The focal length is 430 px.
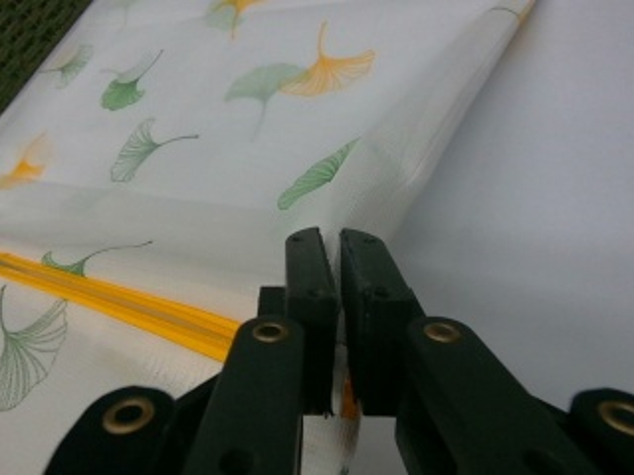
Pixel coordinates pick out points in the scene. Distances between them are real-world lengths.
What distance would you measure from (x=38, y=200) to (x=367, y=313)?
28.4 cm

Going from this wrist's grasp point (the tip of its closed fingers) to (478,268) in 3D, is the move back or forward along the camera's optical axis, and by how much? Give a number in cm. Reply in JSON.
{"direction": "forward", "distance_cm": 4.7}

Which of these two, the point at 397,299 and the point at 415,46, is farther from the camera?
the point at 415,46

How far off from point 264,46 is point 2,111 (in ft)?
0.886

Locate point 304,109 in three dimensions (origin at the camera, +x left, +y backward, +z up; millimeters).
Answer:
(7, -232, 69)

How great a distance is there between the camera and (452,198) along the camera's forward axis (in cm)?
17.6

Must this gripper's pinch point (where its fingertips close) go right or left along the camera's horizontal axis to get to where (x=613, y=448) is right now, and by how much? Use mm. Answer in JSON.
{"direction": "right", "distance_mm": 34}

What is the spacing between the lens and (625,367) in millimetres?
131

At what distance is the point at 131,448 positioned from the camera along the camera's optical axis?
52 millimetres

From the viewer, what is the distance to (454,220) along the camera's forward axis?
0.171m

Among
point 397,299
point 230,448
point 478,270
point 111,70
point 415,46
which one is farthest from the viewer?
point 111,70

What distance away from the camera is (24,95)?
0.371 metres

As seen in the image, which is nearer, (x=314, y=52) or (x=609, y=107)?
(x=609, y=107)

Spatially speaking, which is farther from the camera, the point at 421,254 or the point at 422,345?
the point at 421,254

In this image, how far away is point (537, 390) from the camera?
0.443ft

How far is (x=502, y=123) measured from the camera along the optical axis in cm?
18.7

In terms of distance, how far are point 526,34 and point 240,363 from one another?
0.212m

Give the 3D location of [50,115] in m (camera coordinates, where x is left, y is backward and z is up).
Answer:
(0.216, -0.334, 0.099)

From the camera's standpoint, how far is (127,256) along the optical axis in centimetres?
20.8

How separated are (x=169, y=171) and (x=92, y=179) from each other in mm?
64

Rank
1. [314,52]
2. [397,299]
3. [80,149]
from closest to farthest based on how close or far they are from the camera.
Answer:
[397,299]
[314,52]
[80,149]

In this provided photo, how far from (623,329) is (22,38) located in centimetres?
48.4

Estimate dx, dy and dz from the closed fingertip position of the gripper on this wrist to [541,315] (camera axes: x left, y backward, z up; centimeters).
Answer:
(-7.1, -3.3, -1.7)

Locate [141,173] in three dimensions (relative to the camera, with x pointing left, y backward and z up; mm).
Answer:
(107, -255, 39)

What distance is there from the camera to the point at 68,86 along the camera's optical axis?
0.350m

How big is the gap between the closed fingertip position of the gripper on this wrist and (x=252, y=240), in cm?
9.3

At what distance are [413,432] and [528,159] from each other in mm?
139
